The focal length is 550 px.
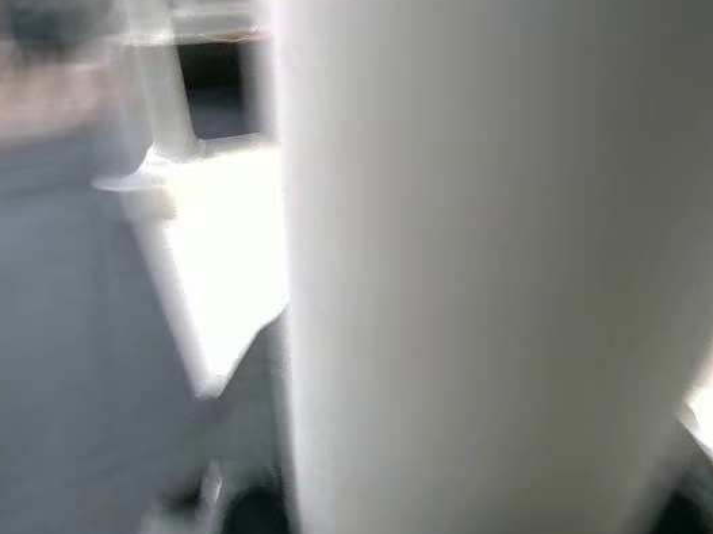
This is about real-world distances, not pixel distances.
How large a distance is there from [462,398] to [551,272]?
0.048 feet

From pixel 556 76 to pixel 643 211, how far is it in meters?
0.01

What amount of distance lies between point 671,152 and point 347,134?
0.02 metres

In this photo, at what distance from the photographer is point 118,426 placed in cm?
30.1

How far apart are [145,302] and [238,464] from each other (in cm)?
35.0

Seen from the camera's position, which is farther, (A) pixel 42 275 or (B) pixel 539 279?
(A) pixel 42 275

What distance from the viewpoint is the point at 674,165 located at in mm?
41

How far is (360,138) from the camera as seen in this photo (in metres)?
0.04

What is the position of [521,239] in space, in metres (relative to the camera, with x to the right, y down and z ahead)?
(0.013, -0.002, 0.043)

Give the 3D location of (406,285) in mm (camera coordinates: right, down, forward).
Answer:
(4, 2, 47)

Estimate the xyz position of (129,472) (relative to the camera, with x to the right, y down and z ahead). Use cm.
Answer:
(-11.8, 10.7, 27.9)

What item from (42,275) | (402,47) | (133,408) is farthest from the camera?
(42,275)

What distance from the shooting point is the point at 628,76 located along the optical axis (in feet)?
0.12

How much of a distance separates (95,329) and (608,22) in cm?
38.2

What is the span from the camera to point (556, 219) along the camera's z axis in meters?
0.04

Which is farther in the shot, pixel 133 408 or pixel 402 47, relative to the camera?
pixel 133 408

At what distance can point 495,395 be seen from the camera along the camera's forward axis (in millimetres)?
50

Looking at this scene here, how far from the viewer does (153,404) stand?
31.3 centimetres

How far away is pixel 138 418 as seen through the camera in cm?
30.6

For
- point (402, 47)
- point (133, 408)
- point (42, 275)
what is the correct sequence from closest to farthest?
1. point (402, 47)
2. point (133, 408)
3. point (42, 275)

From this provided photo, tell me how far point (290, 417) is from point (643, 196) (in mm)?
40

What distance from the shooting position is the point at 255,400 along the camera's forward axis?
6.9 centimetres

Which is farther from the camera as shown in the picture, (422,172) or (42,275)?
(42,275)
